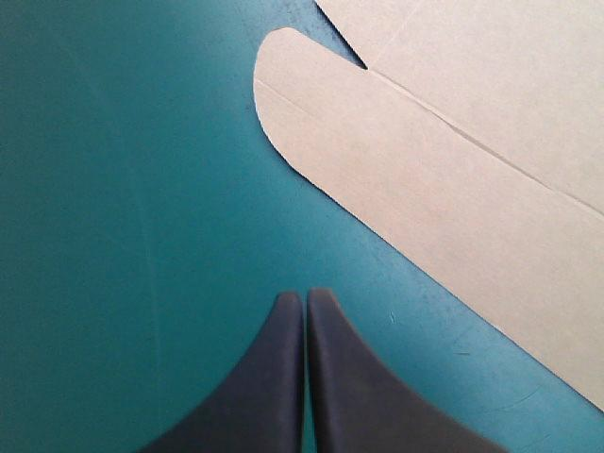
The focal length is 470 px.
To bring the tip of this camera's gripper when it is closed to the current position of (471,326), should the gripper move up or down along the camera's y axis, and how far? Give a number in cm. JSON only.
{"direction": "down", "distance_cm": 5.2}

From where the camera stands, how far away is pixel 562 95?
0.342 metres

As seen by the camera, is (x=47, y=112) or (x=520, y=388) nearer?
(x=520, y=388)

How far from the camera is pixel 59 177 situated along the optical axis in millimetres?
439

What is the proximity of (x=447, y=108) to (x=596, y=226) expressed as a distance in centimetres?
13.1

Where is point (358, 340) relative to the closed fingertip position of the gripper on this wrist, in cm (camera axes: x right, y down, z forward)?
(1.0, -0.5, -2.9)

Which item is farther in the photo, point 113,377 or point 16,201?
point 16,201

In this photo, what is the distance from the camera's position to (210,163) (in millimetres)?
404

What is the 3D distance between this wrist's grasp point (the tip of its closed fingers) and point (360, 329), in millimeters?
229

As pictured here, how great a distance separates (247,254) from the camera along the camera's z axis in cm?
37.4

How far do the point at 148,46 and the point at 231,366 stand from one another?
1.009 ft

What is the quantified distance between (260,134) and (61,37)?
0.255m

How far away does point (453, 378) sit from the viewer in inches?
12.36

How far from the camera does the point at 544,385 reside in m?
0.300

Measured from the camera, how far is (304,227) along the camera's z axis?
36.8cm

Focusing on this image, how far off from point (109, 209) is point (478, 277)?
309 mm

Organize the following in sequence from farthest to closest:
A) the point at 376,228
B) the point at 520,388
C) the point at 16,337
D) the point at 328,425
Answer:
the point at 16,337 → the point at 376,228 → the point at 520,388 → the point at 328,425

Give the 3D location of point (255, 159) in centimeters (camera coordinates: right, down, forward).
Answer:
(-3.6, -3.8, 39.4)

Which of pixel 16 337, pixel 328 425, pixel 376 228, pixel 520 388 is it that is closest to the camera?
pixel 328 425

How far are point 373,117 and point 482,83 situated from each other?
0.280 feet

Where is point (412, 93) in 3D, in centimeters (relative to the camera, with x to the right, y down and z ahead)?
(9.1, -8.7, 37.3)

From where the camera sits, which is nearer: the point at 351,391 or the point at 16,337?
the point at 351,391

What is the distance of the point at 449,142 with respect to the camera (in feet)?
1.165

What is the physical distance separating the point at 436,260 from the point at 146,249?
0.236 m

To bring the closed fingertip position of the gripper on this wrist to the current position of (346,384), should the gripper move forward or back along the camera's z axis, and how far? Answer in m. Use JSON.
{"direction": "back", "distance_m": 0.045}

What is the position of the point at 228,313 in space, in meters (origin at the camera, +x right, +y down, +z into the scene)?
(-0.054, 0.086, 0.365)

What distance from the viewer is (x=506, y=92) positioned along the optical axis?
0.354 meters
